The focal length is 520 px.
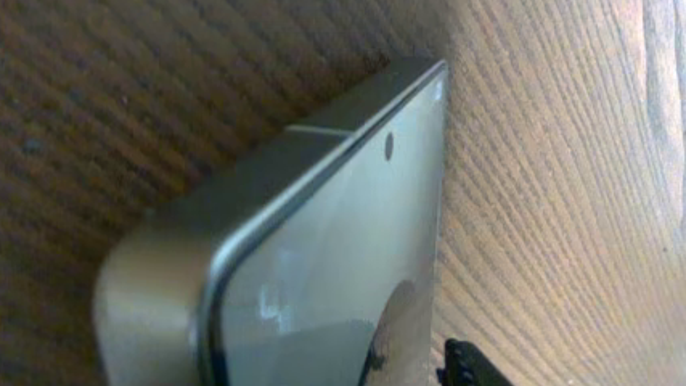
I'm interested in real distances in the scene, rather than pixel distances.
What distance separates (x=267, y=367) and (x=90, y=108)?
4.0 centimetres

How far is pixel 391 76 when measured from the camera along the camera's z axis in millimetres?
92

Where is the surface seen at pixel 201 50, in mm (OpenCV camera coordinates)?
(-20, -20, 75)

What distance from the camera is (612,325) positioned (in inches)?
8.23

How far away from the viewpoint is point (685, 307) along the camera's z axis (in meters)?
0.265

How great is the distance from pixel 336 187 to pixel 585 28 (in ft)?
0.316

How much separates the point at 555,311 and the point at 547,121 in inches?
2.82

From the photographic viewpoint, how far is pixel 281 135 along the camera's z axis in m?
0.080

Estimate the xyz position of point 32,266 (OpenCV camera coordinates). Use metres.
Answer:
(-0.041, 0.010, 0.071)

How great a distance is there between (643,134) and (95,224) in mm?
168

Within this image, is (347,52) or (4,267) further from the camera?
(347,52)

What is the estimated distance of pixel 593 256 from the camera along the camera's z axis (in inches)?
6.93

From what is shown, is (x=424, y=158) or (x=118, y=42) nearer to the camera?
(x=118, y=42)

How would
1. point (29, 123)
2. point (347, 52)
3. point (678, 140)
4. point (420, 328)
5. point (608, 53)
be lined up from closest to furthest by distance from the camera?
point (29, 123) → point (347, 52) → point (420, 328) → point (608, 53) → point (678, 140)

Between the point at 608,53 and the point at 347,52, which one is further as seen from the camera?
the point at 608,53

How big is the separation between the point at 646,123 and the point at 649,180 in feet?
0.091

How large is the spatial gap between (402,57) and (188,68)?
1.60 inches

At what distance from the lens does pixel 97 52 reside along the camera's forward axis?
0.220ft

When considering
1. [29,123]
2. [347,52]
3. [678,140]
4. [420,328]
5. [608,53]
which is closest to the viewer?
[29,123]

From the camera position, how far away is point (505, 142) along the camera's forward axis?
125 mm

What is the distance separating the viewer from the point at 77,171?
0.070 meters

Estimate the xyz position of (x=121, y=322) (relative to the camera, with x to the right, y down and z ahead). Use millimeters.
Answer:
(-21, 12, 51)

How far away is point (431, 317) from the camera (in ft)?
0.419
